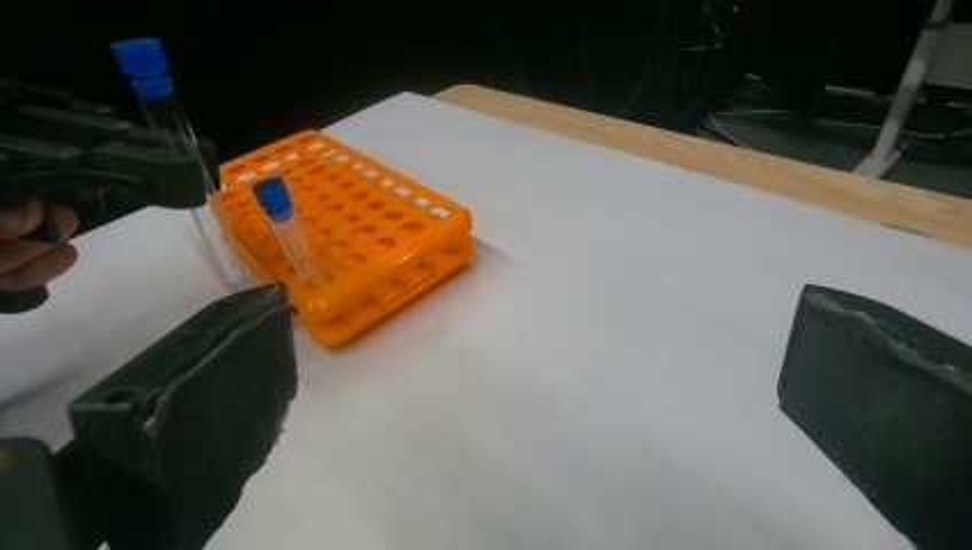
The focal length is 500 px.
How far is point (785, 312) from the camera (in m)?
0.289
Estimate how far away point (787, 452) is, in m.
0.226
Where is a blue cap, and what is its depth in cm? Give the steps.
Position in the image: (140, 56)
Endpoints: (126, 74), (167, 59)
Size in pixels = sqrt((167 - 126)**2 + (74 - 59)**2) = 44 px
True size ~ 1.6 cm
Distance from the camera = focal length * true size / size in pixels = 500 * 1.6 / 44 = 18.2 cm
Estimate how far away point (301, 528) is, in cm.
23.0
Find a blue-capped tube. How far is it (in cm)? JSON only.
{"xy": [271, 193], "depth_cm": 24.4}
